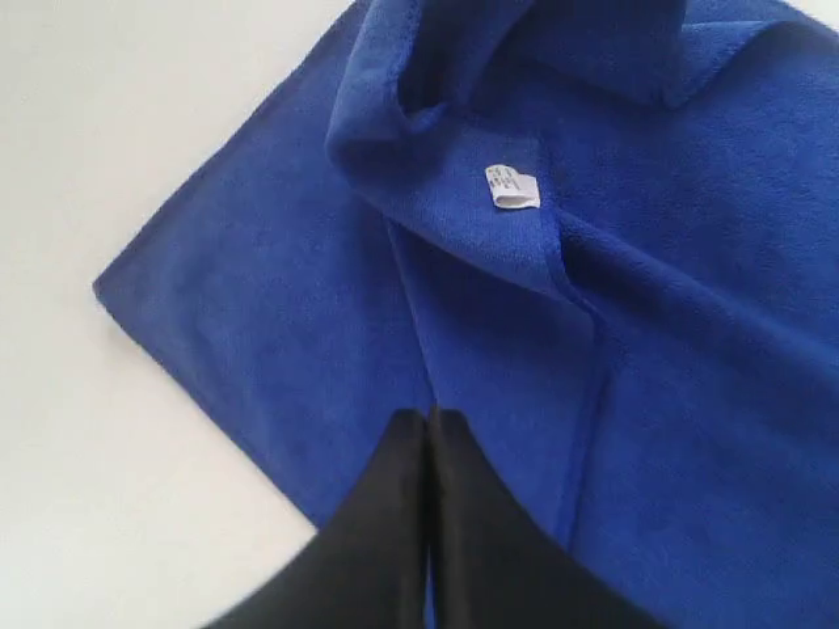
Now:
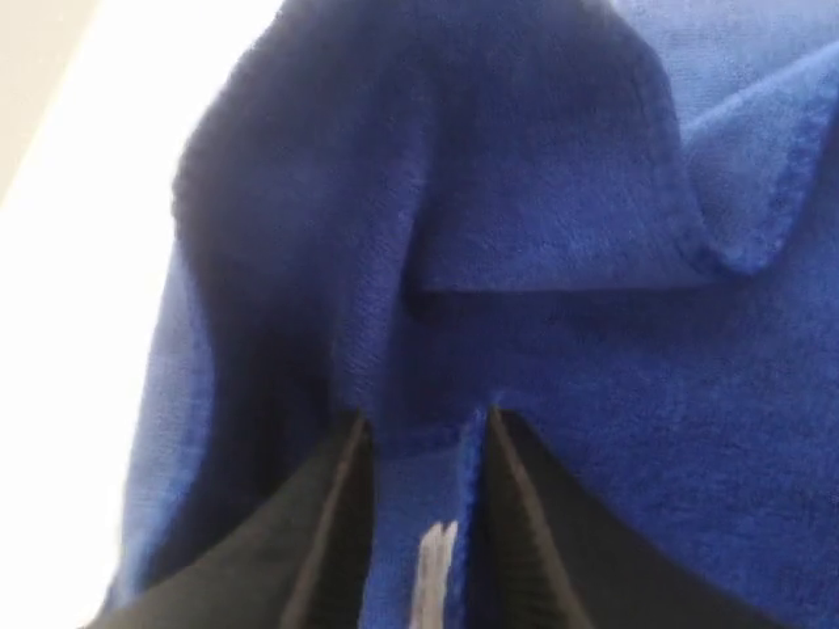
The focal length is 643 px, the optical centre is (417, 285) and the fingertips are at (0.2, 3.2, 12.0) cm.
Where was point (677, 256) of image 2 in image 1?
[648, 86]
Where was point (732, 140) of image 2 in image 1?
[691, 44]
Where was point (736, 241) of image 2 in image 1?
[671, 91]
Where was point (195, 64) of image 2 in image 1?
out of view
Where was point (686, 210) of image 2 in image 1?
[664, 68]
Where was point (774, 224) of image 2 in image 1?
[688, 90]
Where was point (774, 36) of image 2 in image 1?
[729, 5]
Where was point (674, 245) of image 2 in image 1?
[651, 82]
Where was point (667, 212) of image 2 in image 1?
[655, 64]
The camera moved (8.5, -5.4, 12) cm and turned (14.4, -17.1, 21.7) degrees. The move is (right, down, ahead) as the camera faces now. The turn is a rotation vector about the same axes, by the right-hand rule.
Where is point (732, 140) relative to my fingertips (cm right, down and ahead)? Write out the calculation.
Match in image 1: (691, 44)
Lens distortion: too large to triangulate
Depth by eye ≈ 13.9 cm
Right of the camera = (x - centre x) * depth / focal length = (732 - 417) * 13.9 / 643 = 6.8 cm
Down from the camera = (y - centre y) * depth / focal length = (140 - 285) * 13.9 / 643 = -3.1 cm
From the fingertips = (right, down, depth) - fingertips = (6.8, -3.1, 13.9) - (0.2, 3.2, 12.0) = (6.6, -6.3, 1.9) cm
Between the fingers? no
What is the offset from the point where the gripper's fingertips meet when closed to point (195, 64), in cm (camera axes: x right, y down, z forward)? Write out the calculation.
Match in image 1: out of view, so can't triangulate
Depth by eye ≈ 29.5 cm
Right of the camera ≈ -10.0 cm
Down from the camera ≈ -10.0 cm
From the fingertips = (right, down, depth) - fingertips = (-10.0, -10.0, 29.5) - (0.2, 3.2, 12.0) = (-10.2, -13.2, 17.5) cm
Between the fingers? no
